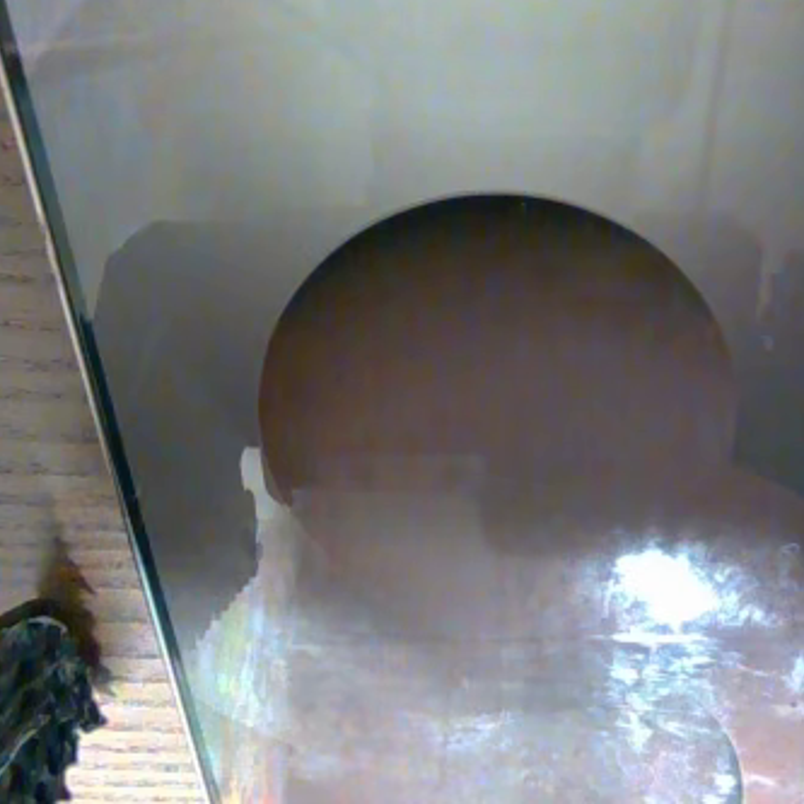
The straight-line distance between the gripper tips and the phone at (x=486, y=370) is 4 cm.
